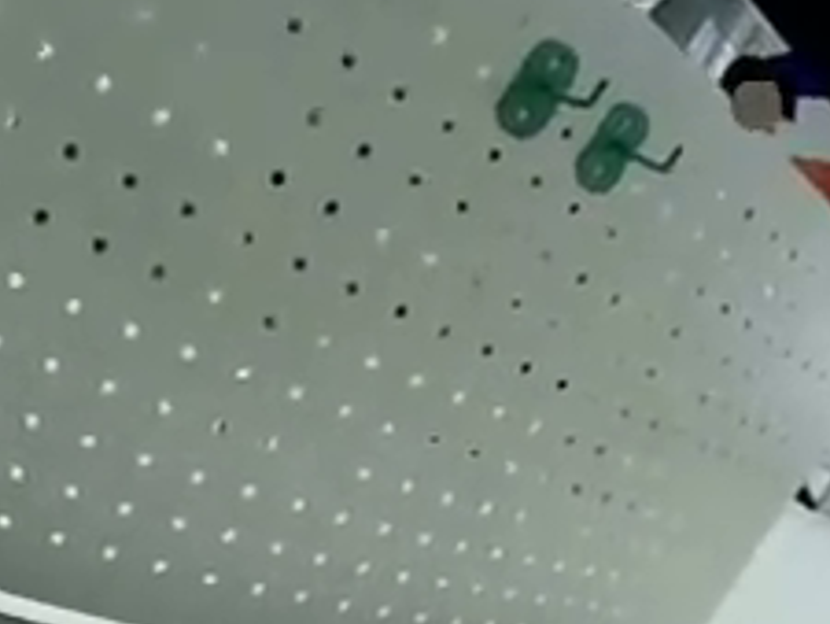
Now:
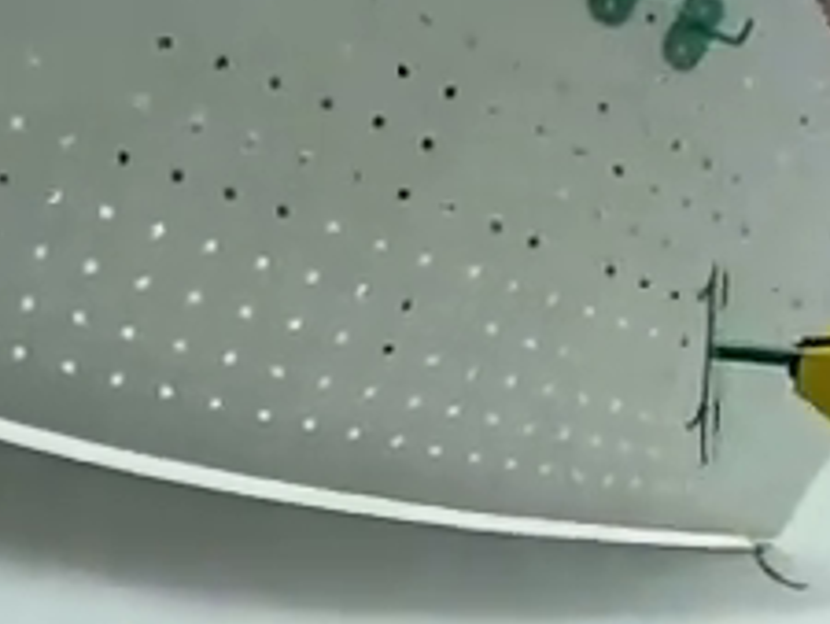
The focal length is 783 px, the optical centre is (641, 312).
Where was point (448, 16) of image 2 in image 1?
[337, 118]
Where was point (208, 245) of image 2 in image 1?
[52, 363]
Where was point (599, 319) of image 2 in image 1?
[487, 464]
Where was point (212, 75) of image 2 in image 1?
[76, 167]
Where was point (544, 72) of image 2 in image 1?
[442, 190]
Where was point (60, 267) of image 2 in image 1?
out of view
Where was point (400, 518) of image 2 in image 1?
out of view
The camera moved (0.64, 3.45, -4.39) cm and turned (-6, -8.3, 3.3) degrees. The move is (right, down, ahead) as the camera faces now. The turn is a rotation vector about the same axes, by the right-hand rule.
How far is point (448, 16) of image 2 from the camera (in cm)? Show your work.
Same point in image 1: (337, 118)
Lens distortion: too large to triangulate
Estimated depth ≈ 32.2 cm
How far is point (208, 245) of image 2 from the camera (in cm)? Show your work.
Same point in image 1: (52, 363)
Lens distortion: too large to triangulate
Estimated depth ≈ 30.8 cm
